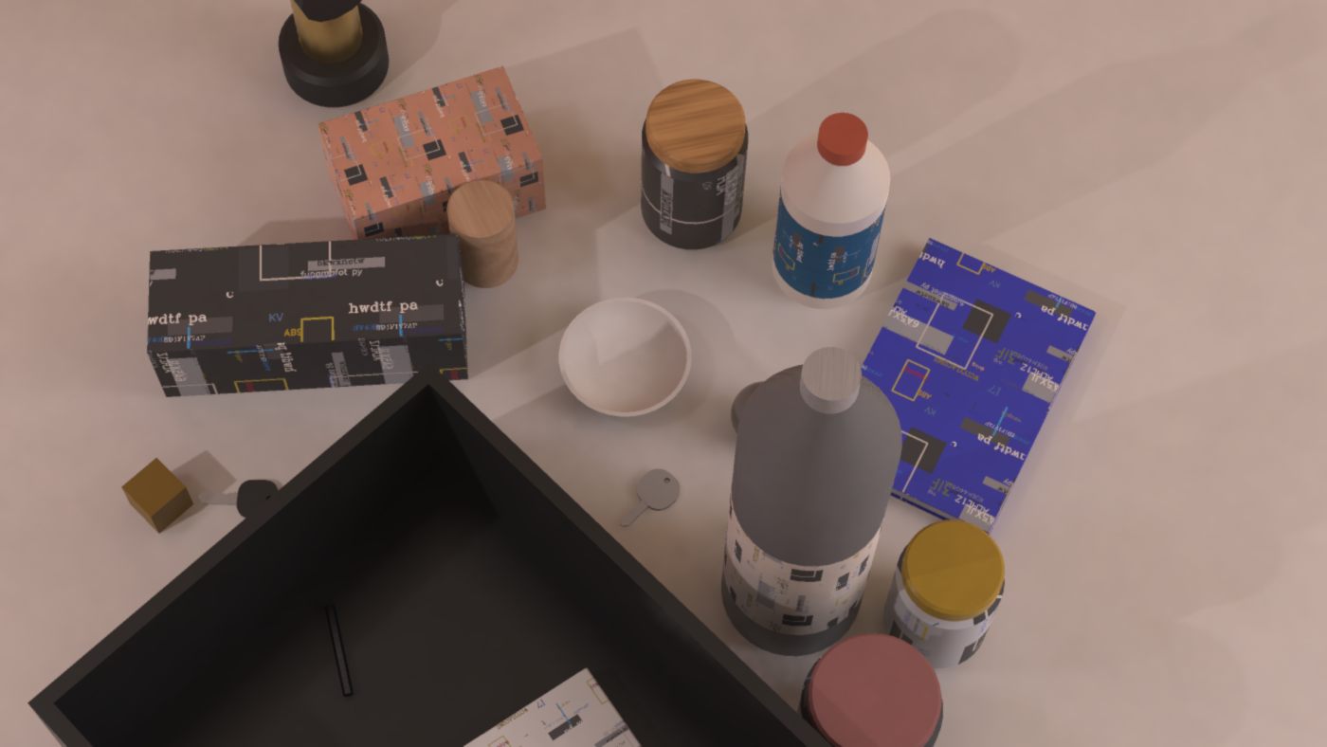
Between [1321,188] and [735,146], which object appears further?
[1321,188]

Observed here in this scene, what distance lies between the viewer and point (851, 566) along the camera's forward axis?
1.284 metres

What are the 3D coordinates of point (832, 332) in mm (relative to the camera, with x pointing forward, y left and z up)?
(1502, -112, 27)

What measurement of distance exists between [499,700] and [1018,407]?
1.250ft

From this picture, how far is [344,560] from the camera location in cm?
142.4

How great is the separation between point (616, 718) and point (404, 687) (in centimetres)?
13.2

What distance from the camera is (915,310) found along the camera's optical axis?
1495 mm

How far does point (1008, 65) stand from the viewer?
1.594 meters

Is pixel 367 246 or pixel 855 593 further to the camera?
pixel 367 246

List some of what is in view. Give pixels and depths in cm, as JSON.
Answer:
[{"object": "key", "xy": [244, 496], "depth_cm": 144.2}, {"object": "book", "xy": [971, 379], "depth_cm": 147.4}]

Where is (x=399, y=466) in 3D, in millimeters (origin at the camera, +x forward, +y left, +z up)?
(1404, 163, -58)

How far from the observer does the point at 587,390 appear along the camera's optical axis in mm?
1472

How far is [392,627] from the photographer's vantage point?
1406 millimetres

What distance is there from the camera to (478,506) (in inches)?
56.75

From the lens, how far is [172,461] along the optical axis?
1455mm

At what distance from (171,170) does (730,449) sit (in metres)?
0.430

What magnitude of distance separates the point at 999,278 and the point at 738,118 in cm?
21.1

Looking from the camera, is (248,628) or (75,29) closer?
(248,628)
